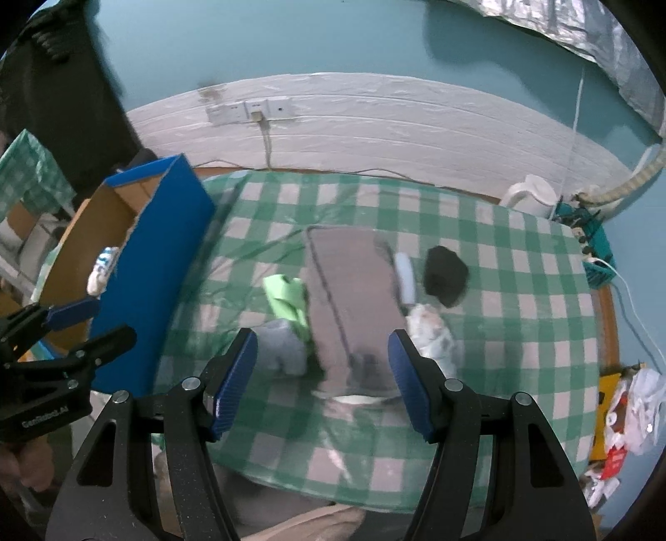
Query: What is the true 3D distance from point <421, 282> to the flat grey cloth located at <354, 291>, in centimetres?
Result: Looks like 9.8 cm.
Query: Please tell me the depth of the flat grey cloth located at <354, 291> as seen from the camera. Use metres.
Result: Its depth is about 0.260 m.
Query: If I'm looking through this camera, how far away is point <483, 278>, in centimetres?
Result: 29.1 cm.
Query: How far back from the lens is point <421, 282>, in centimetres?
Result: 30.0 cm from the camera.
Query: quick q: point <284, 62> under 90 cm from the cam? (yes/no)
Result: Yes
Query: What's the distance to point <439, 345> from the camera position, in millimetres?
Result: Estimated at 221 mm.
